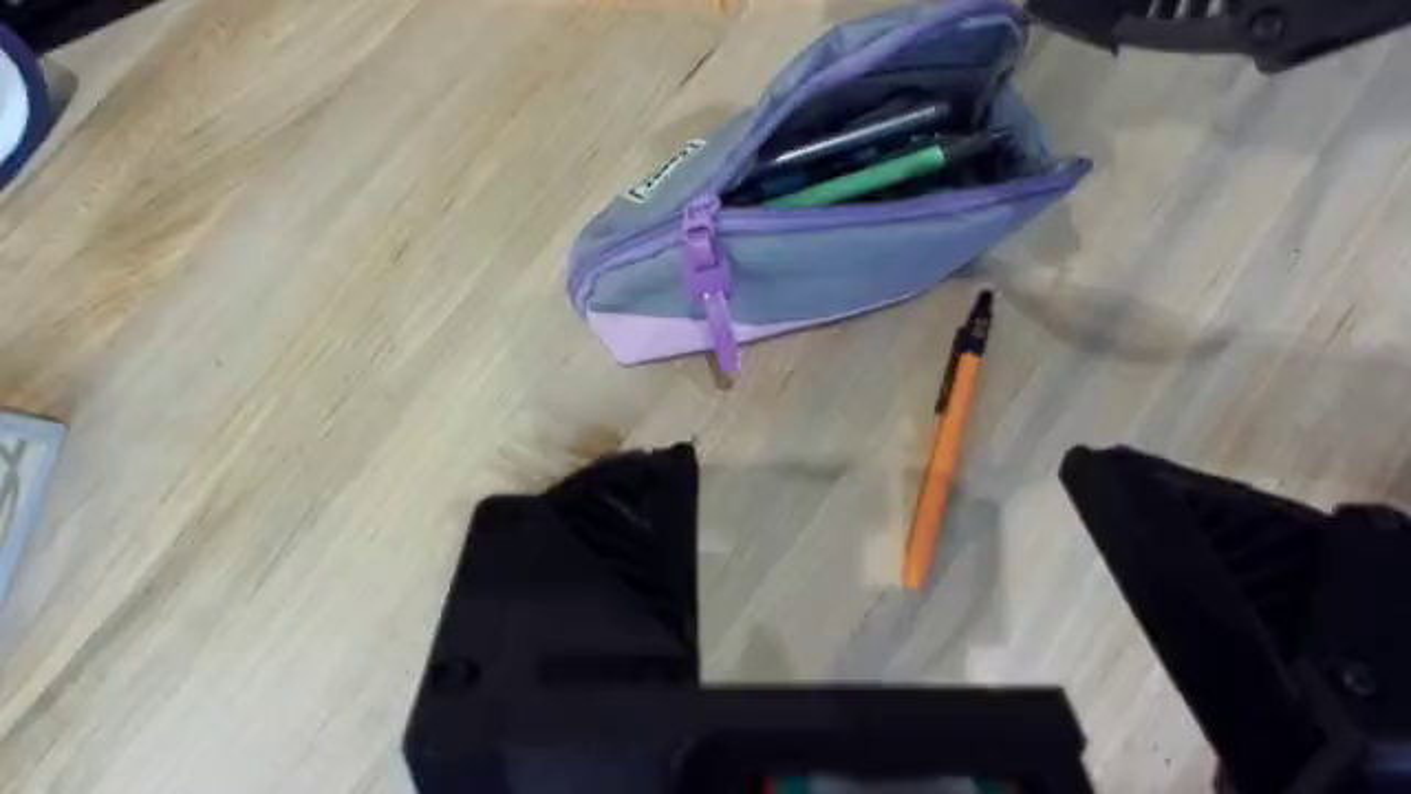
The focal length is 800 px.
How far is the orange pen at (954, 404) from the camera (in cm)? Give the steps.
True size ~ 14.8 cm
Edges: (912, 590), (980, 291)
Apparent size = sqrt((980 - 912)**2 + (590 - 291)**2) = 307 px
Distance = focal length * true size / apparent size = 800 * 14.8 / 307 = 38.6 cm
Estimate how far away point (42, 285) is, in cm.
39.2
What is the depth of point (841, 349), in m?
0.391
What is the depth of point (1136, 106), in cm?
41.5
